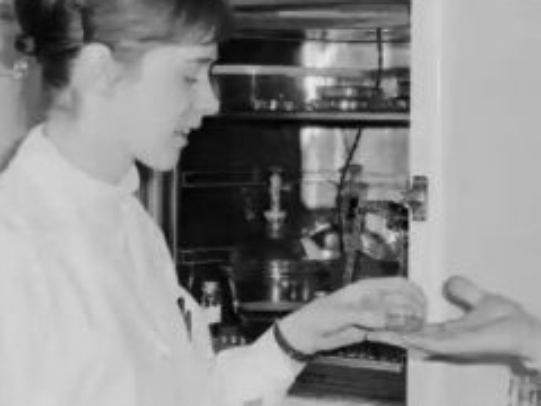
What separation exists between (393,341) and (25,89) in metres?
0.95

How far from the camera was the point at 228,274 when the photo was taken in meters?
2.81

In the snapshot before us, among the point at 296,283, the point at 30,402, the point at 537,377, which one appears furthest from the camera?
the point at 296,283

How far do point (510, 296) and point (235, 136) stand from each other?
0.62 meters

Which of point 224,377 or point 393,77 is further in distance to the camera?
point 393,77

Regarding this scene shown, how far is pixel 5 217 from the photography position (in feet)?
5.94

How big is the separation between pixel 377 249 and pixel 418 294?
0.63m

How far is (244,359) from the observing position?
2054mm

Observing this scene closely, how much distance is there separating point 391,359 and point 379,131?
525 millimetres

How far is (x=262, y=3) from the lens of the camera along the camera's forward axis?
2566mm

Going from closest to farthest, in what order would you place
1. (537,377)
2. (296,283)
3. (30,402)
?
1. (30,402)
2. (537,377)
3. (296,283)

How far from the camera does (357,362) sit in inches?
100

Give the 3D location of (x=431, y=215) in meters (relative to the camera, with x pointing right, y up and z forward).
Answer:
(0.20, -0.02, 2.30)

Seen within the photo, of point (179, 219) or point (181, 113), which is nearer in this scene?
point (181, 113)

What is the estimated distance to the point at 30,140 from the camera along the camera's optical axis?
1.88 m

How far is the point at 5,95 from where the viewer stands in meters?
2.82

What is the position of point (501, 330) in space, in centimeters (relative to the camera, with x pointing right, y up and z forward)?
(26, -14, 206)

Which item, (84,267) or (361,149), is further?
(361,149)

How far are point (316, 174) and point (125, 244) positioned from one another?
3.46 feet

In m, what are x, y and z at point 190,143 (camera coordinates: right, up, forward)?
(-0.12, 0.09, 2.77)

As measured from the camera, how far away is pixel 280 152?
2928mm

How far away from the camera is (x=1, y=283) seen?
177 cm

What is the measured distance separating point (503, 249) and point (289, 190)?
624 millimetres
